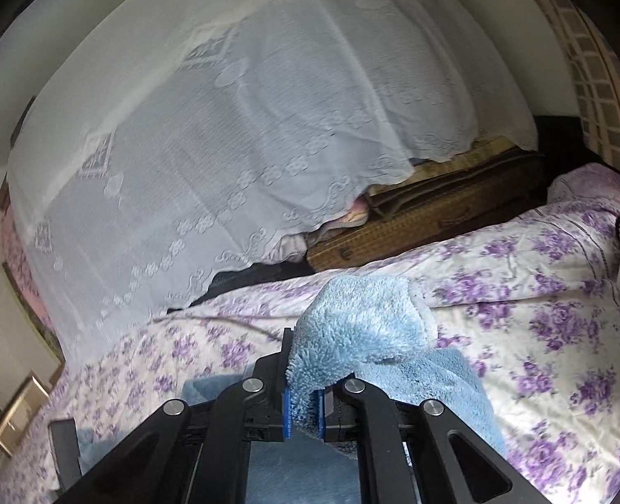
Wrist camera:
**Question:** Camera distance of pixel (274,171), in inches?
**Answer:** Depth: 21.3 in.

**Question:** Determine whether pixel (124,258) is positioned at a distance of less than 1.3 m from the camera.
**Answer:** Yep

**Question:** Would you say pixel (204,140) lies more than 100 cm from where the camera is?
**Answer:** Nope

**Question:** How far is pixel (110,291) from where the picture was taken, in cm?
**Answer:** Looks like 66.3 cm.

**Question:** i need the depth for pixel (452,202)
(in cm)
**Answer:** Maybe 52.0 cm.

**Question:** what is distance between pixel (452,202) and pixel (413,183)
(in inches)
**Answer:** The distance is about 4.1 in.

